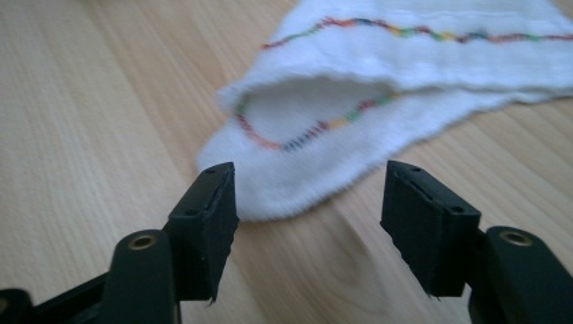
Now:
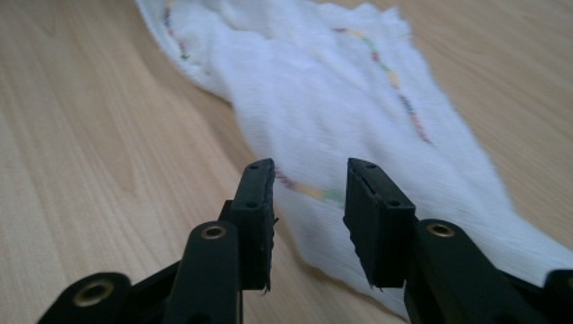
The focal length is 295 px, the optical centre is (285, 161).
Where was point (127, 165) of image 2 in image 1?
[218, 69]
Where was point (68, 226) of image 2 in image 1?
[168, 118]
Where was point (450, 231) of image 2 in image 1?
on the gripper
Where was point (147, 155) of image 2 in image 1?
[237, 62]
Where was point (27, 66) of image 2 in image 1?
out of view
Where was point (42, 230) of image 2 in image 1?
[143, 120]
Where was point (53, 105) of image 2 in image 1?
[137, 15]
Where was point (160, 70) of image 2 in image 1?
out of view
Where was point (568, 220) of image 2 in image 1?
out of view
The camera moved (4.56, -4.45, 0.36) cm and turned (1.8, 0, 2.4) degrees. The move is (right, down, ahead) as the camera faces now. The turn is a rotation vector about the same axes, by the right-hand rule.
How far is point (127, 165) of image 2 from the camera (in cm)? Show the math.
In image 1: (218, 69)
Lens distortion: small
Without the rotation = (218, 69) rotated by (-1.8, 0, -2.4) degrees = (215, 82)
Parallax in x = 215 − 127 = 88 px
Pixels from centre = 215 − 285 = -70 px
Depth = (focal length × move right − pixels from centre × move ahead) / parallax = (295 × 4.56 − (-70) × 0.36) / 88 = (1345.2 − (-25.2)) / 88 = 1370.4 / 88 = 15.6 cm
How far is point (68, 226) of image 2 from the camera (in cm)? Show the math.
In image 1: (168, 118)
Lens distortion: small
Without the rotation = (168, 118) rotated by (-1.8, 0, -2.4) degrees = (167, 132)
Parallax in x = 167 − 68 = 99 px
Pixels from centre = 167 − 285 = -118 px
Depth = (focal length × move right − pixels from centre × move ahead) / parallax = (295 × 4.56 − (-118) × 0.36) / 99 = (1345.2 − (-42.48)) / 99 = 1387.68 / 99 = 14.0 cm
